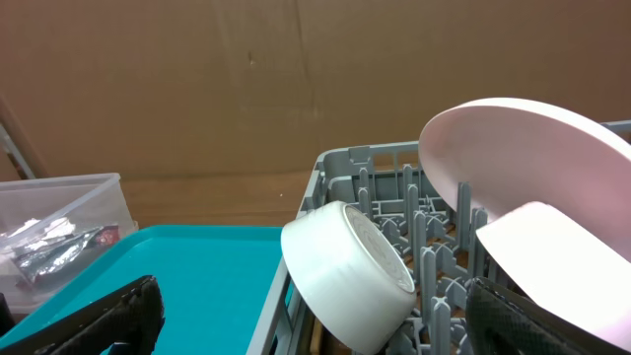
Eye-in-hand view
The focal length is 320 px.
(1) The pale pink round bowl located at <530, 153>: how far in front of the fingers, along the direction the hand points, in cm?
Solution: For the fingertips to be even with the pale pink round bowl located at <530, 153>, the arm must advance 15.3 cm.
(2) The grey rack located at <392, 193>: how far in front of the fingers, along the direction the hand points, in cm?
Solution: For the fingertips to be even with the grey rack located at <392, 193>, the arm must advance 32.6 cm.
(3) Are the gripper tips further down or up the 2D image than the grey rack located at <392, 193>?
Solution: In the 2D image, the gripper tips appear further down.
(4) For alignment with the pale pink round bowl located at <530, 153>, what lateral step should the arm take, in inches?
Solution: The TCP must translate sideways to align with the pale pink round bowl located at <530, 153>, by 6.4 in right.
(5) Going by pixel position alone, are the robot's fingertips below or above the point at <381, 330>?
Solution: The robot's fingertips appear above the point at <381, 330> in the image.
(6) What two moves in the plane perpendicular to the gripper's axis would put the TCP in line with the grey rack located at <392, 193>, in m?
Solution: To line the gripper up with the grey rack located at <392, 193> in its own frame, it should move 0.110 m right and 0.137 m down.
